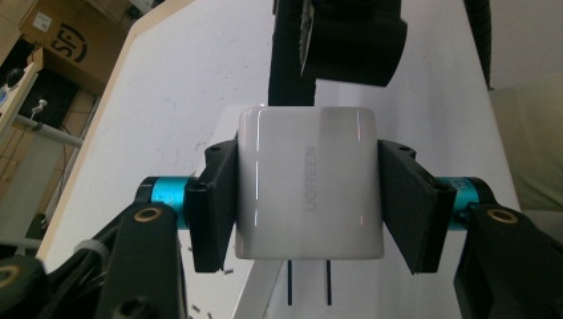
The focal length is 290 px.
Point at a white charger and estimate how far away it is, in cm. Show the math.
Position in the image: (310, 215)
Endpoints: (310, 108), (310, 258)
Apparent size = 258 - 108 = 150 px
Real size ~ 4.3 cm
Depth = focal length * real size / apparent size = 290 * 4.3 / 150 = 8.3 cm
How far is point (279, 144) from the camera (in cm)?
8.5
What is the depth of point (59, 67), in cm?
213.7
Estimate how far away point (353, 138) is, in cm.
8.5
